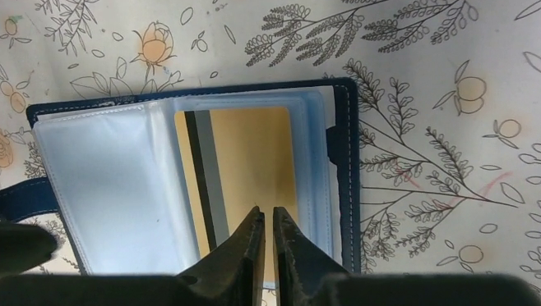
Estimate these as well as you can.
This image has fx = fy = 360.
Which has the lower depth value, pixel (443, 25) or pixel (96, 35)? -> Pixel (443, 25).
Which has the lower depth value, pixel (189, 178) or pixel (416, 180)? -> Pixel (416, 180).
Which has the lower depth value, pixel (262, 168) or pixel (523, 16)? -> Pixel (523, 16).
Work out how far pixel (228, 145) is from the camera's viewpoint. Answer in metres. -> Approximately 0.158 m.
